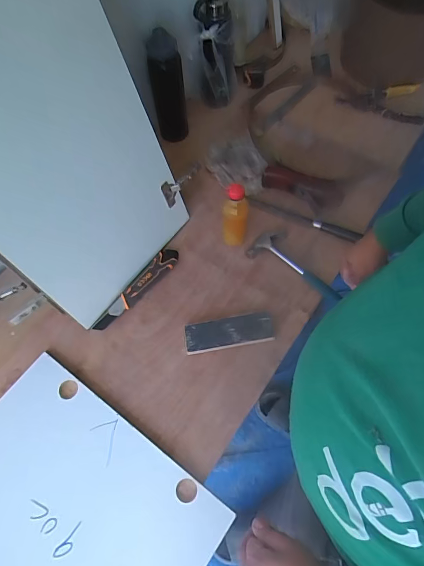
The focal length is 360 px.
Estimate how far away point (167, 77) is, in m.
0.897
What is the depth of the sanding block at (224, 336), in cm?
73.3
